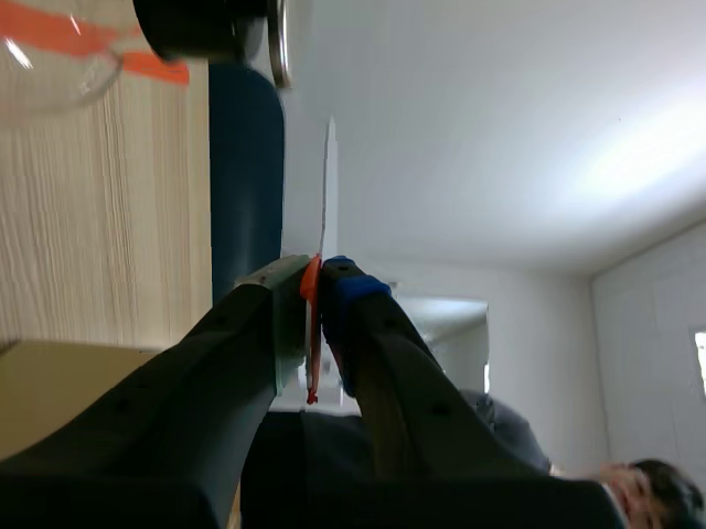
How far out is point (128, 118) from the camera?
321mm

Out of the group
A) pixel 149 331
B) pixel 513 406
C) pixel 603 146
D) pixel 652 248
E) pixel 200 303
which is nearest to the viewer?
pixel 149 331

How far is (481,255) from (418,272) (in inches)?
16.58

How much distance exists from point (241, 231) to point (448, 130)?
1.09m

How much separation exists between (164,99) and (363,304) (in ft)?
1.20

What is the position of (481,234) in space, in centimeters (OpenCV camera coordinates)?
(64.8, -14.9, 230.0)

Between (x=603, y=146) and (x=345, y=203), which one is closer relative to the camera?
(x=603, y=146)

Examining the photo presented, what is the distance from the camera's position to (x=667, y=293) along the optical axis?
2151mm

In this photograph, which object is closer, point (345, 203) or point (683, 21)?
point (683, 21)

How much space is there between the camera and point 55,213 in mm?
249

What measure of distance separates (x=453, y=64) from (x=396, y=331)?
1.27m

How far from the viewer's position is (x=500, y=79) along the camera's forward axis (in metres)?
1.24

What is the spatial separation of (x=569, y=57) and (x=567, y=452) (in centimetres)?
222.2

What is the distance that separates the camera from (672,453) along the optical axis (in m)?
2.04

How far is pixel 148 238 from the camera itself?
371 mm

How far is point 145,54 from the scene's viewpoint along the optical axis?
33.8 centimetres

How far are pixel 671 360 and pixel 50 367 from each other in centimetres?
256.4

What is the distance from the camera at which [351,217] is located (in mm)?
2238

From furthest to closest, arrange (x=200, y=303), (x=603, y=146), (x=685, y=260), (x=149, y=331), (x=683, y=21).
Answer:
(x=685, y=260)
(x=603, y=146)
(x=683, y=21)
(x=200, y=303)
(x=149, y=331)

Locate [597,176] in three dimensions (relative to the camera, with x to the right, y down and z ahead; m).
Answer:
(0.936, -0.337, 1.687)

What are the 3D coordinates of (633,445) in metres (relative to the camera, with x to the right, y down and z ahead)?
(1.469, 0.986, 2.285)

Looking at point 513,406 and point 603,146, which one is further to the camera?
point 513,406

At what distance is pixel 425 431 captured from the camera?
0.204 ft
